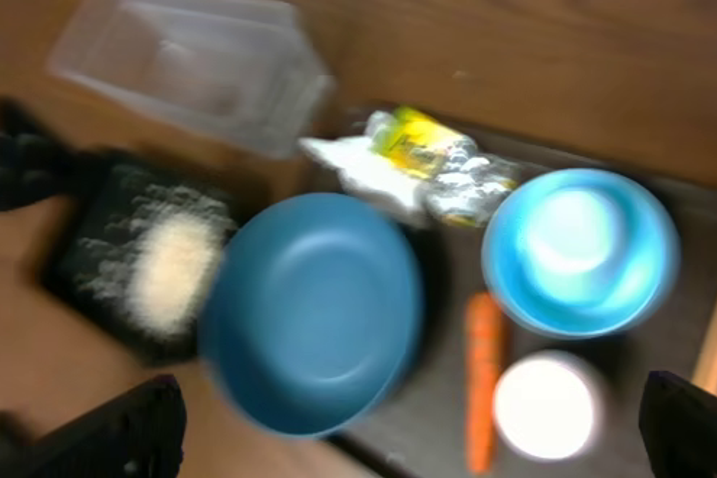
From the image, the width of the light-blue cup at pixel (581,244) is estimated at 0.145 m.
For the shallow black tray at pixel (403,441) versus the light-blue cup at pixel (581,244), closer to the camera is the light-blue cup.
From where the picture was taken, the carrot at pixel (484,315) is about 0.355 m away.
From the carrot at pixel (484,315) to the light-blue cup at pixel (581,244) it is 0.098 m.
